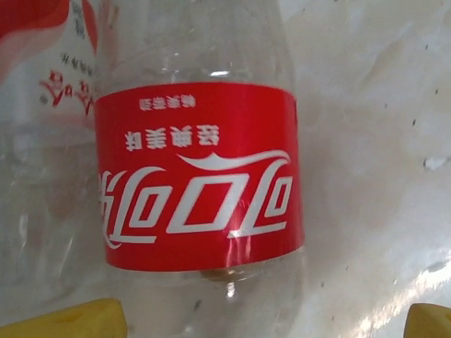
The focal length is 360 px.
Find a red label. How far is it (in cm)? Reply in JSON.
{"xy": [200, 168], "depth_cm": 8.7}
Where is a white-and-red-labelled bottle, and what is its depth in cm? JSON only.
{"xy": [196, 119], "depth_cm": 8.6}
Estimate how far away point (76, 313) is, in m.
0.08
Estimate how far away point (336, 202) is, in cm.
14.9
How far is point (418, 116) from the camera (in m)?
0.15
